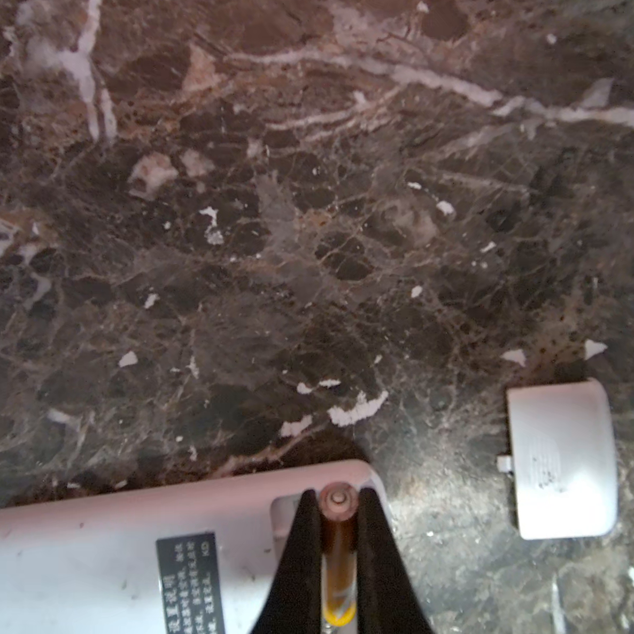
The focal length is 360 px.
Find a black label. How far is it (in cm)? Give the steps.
Location: (186, 555)
Edge pixels: (161, 588), (219, 582)
Apparent span = √((219 - 161)² + (588 - 582)²) = 58 px
Physical span ≈ 1.7 cm
Depth = focal length × physical span / apparent span = 360 × 1.7 / 58 = 10.6 cm
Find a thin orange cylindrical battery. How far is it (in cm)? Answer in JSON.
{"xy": [340, 499], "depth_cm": 8.8}
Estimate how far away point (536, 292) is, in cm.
12.6
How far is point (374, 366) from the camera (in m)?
0.12
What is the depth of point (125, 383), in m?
0.12
